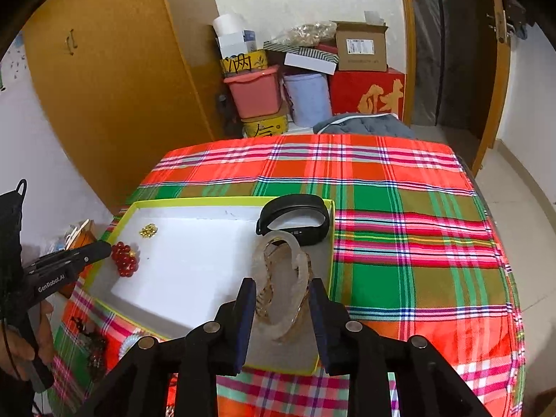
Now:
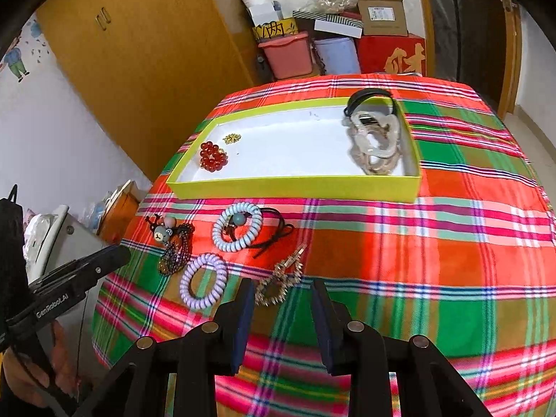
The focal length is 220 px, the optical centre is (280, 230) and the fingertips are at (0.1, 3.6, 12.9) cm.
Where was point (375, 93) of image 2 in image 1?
[298, 206]
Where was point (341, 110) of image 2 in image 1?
[257, 217]
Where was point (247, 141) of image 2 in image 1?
[162, 239]
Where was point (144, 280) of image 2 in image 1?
[78, 373]
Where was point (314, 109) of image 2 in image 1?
[230, 207]
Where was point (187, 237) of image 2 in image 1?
[102, 351]
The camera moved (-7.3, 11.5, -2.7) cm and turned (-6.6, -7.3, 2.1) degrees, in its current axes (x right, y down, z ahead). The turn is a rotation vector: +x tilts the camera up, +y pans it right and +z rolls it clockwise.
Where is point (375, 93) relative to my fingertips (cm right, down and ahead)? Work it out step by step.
Match in image 1: (298, 206)
Lens distortion: too large to triangulate
Estimated depth ≈ 19.6 cm
Right of the camera ≈ 10.7 cm
Down from the camera ≈ -15.5 cm
Offset = (right, down, depth) - fingertips = (10.7, -15.5, 19.6) - (0.1, 3.6, 12.9) = (10.6, -19.1, 6.7) cm
Between the fingers? no
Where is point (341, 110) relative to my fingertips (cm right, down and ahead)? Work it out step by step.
Match in image 1: (257, 217)
Lens distortion: too large to triangulate
Estimated depth ≈ 25.7 cm
Right of the camera ≈ 8.2 cm
Down from the camera ≈ -16.2 cm
Offset = (right, down, depth) - fingertips = (8.2, -16.2, 25.7) - (0.1, 3.6, 12.9) = (8.1, -19.8, 12.8) cm
Between the fingers? no
